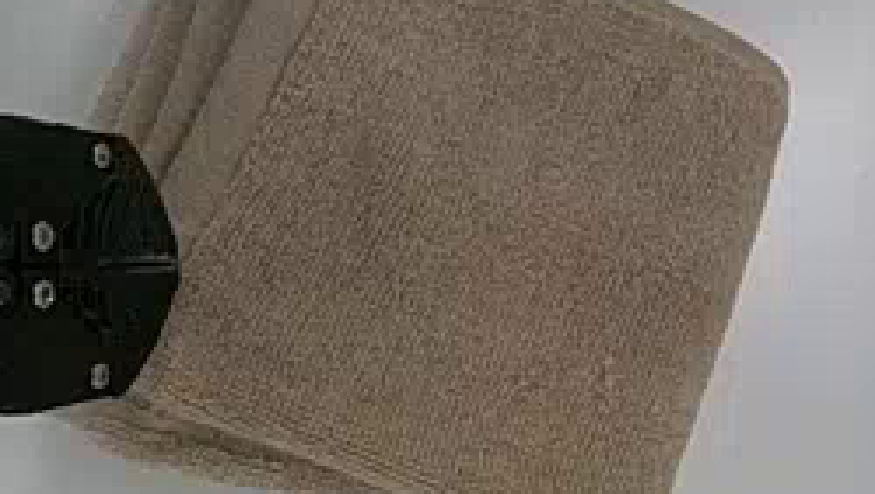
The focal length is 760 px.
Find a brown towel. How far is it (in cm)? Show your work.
Pixel: (467, 155)
Endpoints: (104, 107), (734, 287)
Span in pixels = sqrt((734 - 104)^2 + (287 - 107)^2) = 655 px
Actual span ≈ 21.2 cm
Depth = focal length * actual span / span in pixels = 760 * 21.2 / 655 = 24.6 cm
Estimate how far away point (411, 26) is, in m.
0.235
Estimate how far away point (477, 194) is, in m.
0.239
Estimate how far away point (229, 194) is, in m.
0.221
